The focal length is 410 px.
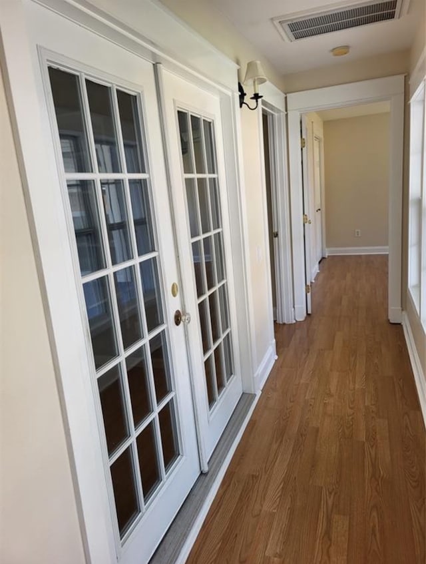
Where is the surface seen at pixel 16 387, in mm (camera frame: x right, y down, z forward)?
(-477, 255, 985)

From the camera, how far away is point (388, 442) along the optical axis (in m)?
2.31

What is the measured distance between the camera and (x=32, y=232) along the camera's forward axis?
102cm

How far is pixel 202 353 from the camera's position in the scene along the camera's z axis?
2.16 m

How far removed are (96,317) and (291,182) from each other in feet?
10.3

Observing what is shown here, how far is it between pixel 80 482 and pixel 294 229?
11.3ft

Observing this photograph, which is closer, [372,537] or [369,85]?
[372,537]

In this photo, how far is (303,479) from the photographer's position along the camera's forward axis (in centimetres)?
209

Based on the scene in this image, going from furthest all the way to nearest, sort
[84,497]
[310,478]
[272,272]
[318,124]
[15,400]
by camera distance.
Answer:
[318,124] > [272,272] > [310,478] > [84,497] > [15,400]

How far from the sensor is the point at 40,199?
104 centimetres

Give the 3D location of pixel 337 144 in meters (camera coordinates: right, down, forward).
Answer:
(2.23, -2.47, 7.26)

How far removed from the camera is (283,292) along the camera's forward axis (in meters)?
4.29

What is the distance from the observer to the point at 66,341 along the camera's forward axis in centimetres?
113

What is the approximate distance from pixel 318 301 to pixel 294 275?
2.75 feet

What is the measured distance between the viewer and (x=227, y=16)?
8.10ft

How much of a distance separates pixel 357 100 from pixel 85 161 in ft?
10.8

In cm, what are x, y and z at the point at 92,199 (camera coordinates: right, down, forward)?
(-40, -28, 136)

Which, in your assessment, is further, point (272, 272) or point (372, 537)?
point (272, 272)

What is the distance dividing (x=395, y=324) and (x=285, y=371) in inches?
57.5

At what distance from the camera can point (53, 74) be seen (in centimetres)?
120

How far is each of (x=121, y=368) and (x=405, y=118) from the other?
3.44 metres

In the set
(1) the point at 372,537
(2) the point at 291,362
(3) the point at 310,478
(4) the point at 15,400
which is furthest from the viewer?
(2) the point at 291,362
